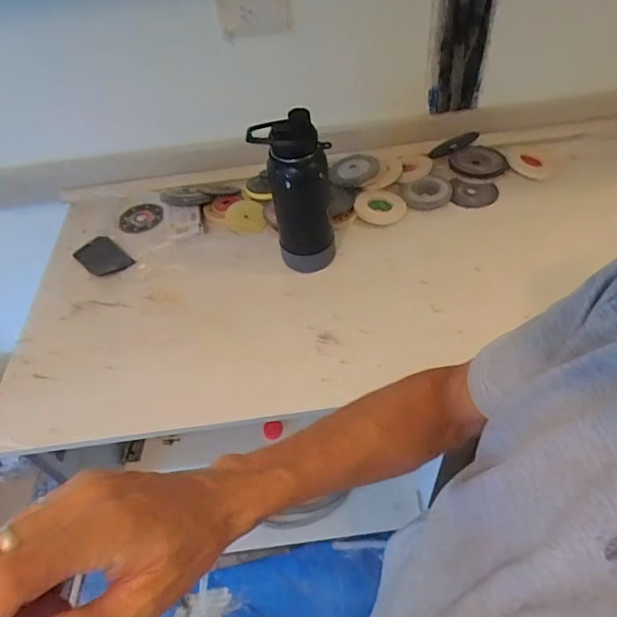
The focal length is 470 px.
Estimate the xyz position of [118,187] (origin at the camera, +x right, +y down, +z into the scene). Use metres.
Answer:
(-0.396, -0.253, 0.992)

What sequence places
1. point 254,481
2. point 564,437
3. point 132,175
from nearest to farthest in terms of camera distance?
1. point 564,437
2. point 254,481
3. point 132,175

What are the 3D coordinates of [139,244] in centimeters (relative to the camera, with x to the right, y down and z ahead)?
(-31.6, -11.9, 89.0)

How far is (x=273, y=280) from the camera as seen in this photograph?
2.695ft

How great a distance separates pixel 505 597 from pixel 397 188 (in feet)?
2.618

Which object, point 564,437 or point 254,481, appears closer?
point 564,437

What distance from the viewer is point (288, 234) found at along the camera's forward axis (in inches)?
29.90

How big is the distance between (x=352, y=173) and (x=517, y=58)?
17.30 inches

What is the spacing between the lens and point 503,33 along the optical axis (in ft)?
3.145

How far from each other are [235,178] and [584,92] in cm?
81.6

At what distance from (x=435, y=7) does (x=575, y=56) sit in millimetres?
363

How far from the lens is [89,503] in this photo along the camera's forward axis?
22.2 cm

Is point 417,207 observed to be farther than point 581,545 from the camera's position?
Yes

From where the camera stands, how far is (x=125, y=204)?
975 millimetres

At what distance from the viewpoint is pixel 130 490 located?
24.1 centimetres

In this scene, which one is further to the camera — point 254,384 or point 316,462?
point 254,384

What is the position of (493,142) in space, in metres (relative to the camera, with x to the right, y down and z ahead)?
(0.410, -0.368, 1.033)

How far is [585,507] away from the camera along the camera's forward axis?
20.5 cm

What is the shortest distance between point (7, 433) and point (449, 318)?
2.142 feet

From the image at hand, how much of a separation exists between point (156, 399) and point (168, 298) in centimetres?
19.9

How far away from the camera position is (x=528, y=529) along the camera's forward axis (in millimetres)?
250

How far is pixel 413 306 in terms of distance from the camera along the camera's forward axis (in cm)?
74.3

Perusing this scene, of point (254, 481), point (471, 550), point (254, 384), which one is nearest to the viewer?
point (254, 481)
